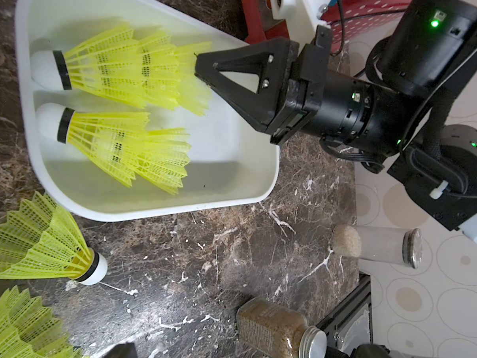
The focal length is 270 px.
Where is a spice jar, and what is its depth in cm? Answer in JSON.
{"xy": [274, 330], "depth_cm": 32.3}
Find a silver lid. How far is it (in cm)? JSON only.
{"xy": [314, 336], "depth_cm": 30.6}
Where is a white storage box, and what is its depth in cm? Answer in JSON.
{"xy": [72, 3], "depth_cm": 18.9}
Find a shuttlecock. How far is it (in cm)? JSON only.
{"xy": [19, 346], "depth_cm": 16.6}
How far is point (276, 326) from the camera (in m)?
0.324
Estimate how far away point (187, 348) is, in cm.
31.7
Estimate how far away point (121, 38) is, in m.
0.215
